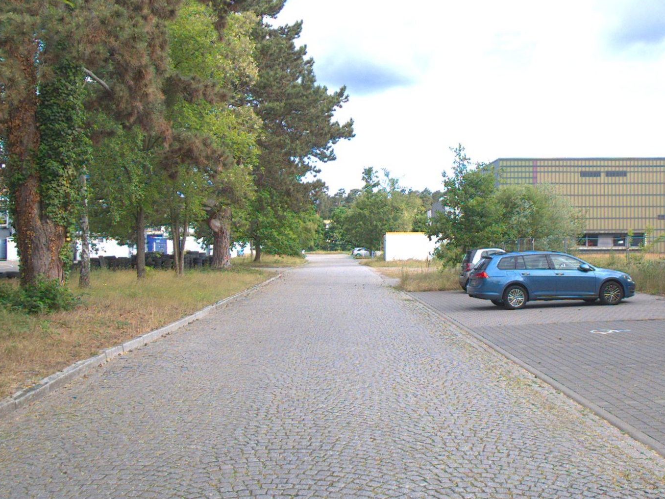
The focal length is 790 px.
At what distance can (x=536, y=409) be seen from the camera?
25.8ft

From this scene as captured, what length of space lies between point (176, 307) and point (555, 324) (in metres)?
8.96

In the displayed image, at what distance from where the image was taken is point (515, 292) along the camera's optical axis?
830 inches

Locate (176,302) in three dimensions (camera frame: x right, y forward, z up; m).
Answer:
(-3.91, 19.91, -1.26)

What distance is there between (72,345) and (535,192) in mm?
65572

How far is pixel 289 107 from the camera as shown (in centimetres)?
3575

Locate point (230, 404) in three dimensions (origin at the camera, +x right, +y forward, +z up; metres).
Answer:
(-1.04, 8.08, -1.50)

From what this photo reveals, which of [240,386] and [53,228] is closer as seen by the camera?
[240,386]

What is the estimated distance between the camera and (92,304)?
59.4 feet

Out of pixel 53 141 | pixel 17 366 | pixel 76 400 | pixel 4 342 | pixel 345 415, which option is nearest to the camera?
pixel 345 415

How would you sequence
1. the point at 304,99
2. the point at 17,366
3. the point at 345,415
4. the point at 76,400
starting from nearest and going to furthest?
the point at 345,415
the point at 76,400
the point at 17,366
the point at 304,99

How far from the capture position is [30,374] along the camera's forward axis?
31.7ft

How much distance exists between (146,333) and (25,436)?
25.1 feet

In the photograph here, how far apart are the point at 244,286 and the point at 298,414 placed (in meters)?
24.4

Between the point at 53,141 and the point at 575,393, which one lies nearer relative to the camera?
the point at 575,393

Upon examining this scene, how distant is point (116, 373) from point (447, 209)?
2317cm

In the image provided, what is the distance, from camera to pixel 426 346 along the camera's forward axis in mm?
13255

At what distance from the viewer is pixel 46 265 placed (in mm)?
15401

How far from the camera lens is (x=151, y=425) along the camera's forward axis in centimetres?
726

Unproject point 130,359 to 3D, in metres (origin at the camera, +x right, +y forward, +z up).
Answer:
(-3.00, 11.79, -1.55)

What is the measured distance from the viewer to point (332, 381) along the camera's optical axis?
30.7 ft

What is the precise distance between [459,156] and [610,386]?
79.1 feet
